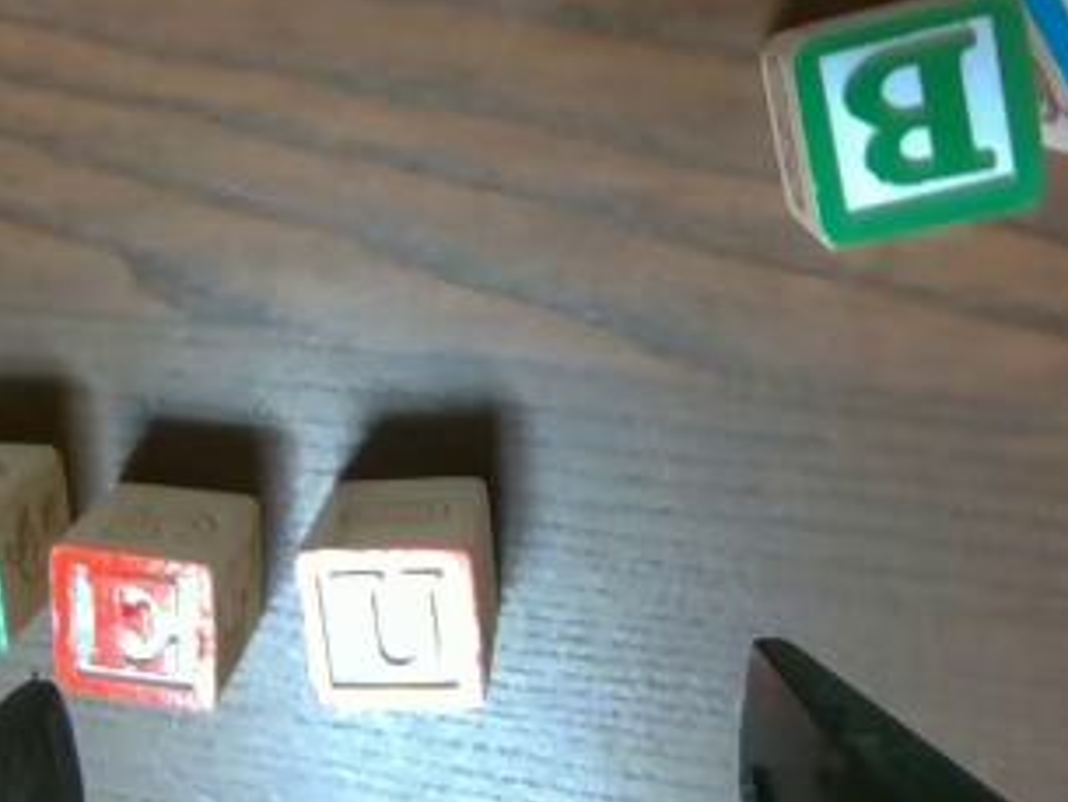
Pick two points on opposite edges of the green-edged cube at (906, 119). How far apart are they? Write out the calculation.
Physical span ≈ 3.1 cm
Edges: (886, 9), (927, 230)
Apparent span = sqrt((927 - 886)^2 + (230 - 9)^2) = 225 px
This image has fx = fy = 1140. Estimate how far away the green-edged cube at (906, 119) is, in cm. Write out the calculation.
Depth = focal length * physical span / apparent span = 1140 * 3.1 / 225 = 15.7 cm
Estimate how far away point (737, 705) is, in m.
0.216
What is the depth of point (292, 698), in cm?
23.2
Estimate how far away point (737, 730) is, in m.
0.217
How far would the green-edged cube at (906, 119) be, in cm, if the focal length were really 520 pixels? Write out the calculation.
Depth = focal length * physical span / apparent span = 520 * 3.1 / 225 = 7.2 cm
